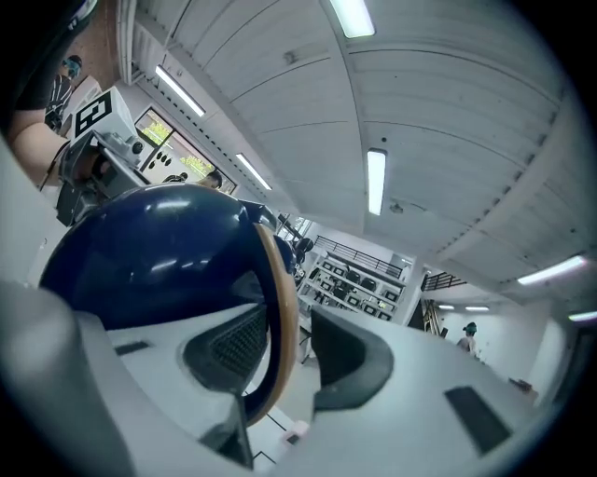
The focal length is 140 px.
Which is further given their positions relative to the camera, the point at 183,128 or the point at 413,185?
the point at 183,128

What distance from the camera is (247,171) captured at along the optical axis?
389.4 centimetres

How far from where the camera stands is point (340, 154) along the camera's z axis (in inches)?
70.01

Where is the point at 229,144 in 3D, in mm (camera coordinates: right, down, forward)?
(-1479, -2227, 2903)

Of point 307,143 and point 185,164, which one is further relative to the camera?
point 185,164

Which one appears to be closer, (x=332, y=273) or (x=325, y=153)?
(x=325, y=153)

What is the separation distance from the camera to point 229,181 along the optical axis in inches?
165.92

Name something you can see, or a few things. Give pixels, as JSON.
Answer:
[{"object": "blue lid", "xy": [149, 262]}]

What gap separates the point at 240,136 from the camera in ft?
7.35

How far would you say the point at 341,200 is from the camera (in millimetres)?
2832

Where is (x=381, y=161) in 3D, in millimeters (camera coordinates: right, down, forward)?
(908, -753, 1170)

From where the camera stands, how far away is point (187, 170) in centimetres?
317.4

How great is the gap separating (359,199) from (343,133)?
53.12 inches

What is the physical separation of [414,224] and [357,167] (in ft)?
5.04

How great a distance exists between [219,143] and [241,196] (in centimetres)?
191.4

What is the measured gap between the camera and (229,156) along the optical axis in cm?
347.6

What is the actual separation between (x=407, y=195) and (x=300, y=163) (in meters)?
1.86

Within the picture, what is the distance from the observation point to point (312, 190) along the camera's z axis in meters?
3.11
